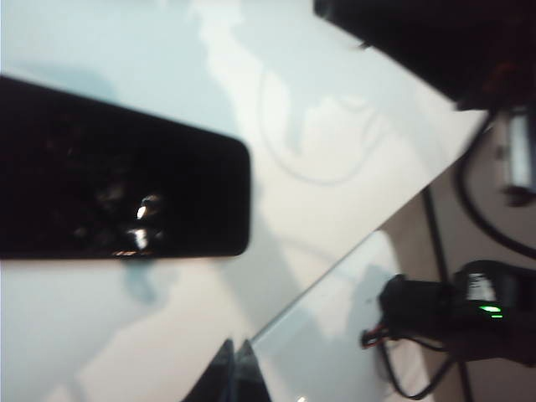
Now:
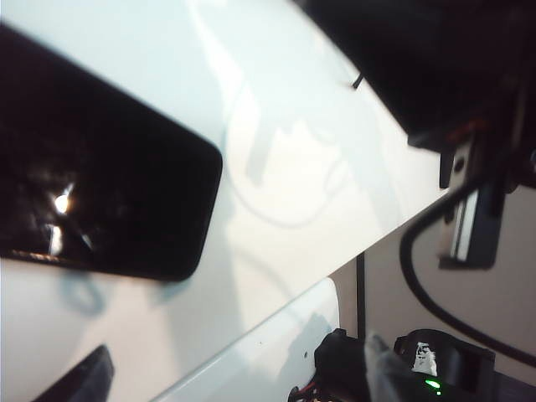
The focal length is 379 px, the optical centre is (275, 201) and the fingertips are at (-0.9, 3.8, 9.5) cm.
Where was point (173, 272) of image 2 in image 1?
[229, 249]
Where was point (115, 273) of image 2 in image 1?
[179, 256]
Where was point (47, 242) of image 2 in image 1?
[134, 242]
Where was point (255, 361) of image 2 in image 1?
[322, 311]
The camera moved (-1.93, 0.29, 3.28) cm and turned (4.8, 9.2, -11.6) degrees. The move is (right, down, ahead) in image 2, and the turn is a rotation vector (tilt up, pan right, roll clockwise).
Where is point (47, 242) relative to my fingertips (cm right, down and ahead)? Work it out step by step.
Same point in image 1: (134, 242)
Lens distortion: small
Corrected for the turn = (134, 242) rotated by (-4.8, -9.2, 11.6) degrees = (49, 240)
Shift in x = 49 - 47 = 2 px, too small to triangulate
Estimated depth ≈ 14.5 cm
Right of the camera = (x - centre x) · depth / focal length = (47 - 275) · 14.5 / 379 = -8.7 cm
Down from the camera = (y - centre y) · depth / focal length = (242 - 201) · 14.5 / 379 = 1.6 cm
Offset = (right, down, depth) - fingertips = (-8.7, 1.6, 14.5) - (-0.9, 3.8, 9.5) = (-7.8, -2.2, 5.0) cm
Between the fingers? no
